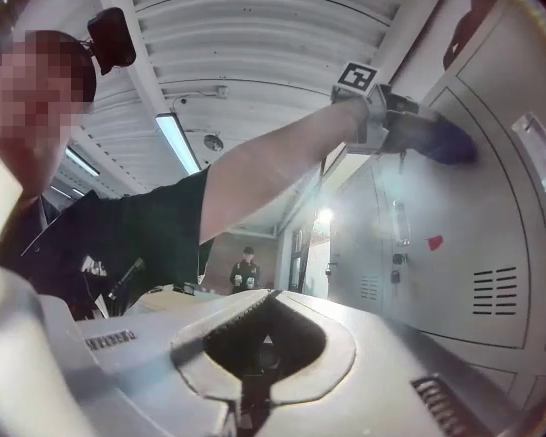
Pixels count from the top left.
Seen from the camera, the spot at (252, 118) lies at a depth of 138 centimeters.
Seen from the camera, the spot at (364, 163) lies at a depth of 43 centimeters.
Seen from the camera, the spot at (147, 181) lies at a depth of 278 centimeters.
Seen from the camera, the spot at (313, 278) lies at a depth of 252 centimeters.
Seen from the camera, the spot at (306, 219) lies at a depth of 323 centimeters.
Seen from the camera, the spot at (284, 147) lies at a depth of 21 centimeters.
